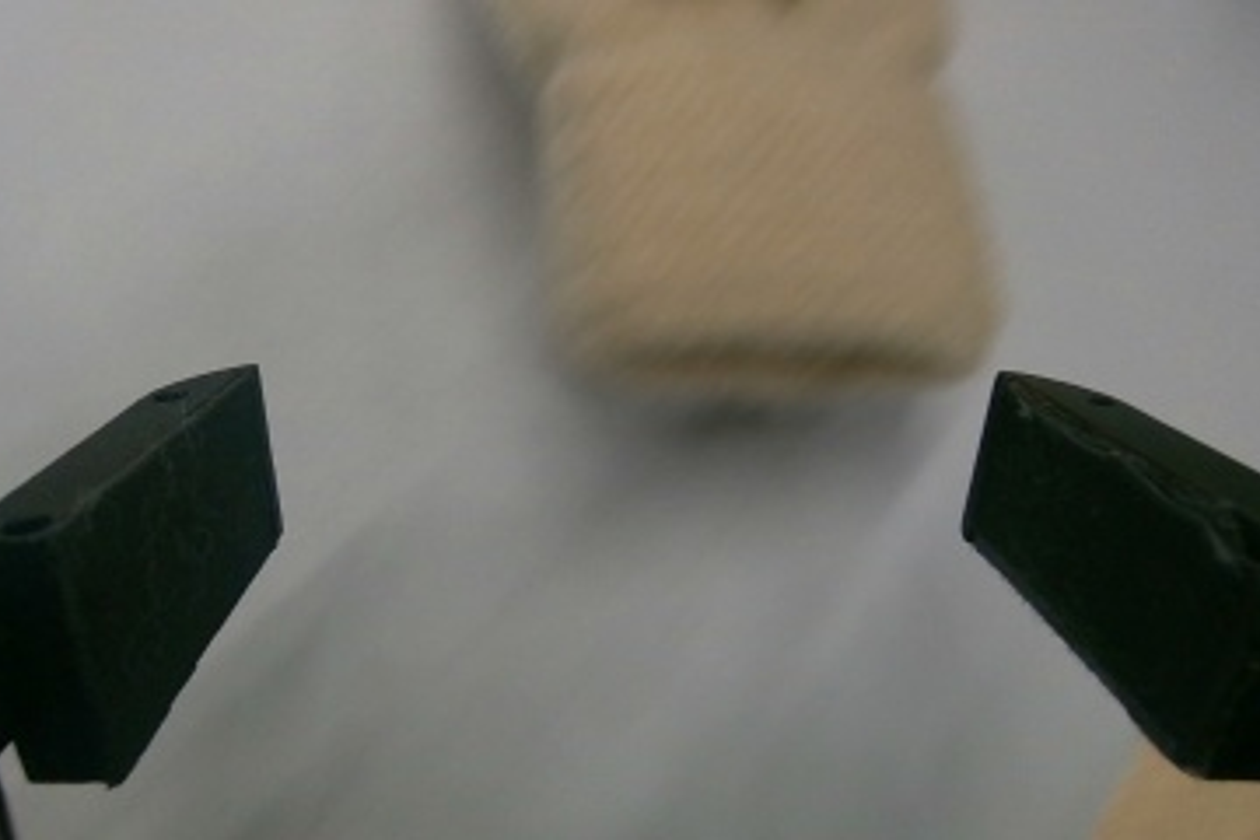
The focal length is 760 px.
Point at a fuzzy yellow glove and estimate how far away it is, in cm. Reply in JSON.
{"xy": [768, 257], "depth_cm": 10.9}
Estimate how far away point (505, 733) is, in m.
0.116
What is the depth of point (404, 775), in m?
0.112
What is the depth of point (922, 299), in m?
0.112
